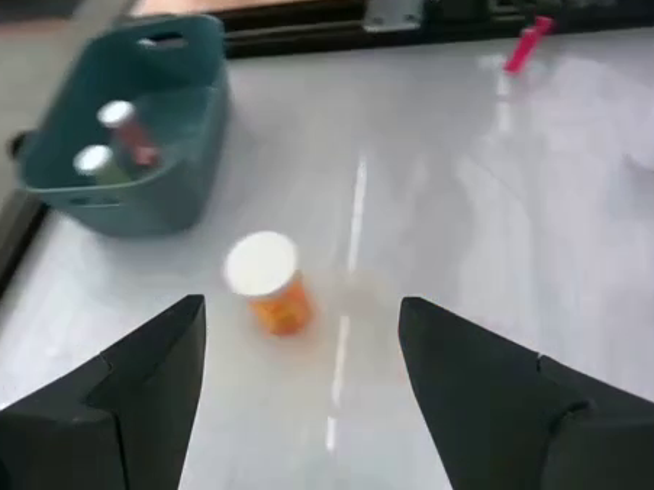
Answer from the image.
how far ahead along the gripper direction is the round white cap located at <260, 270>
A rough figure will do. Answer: Approximately 15 cm
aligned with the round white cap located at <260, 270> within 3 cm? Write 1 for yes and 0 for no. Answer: 0
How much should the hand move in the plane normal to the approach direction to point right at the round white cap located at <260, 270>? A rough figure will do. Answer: 1 cm to the left, 6 cm down
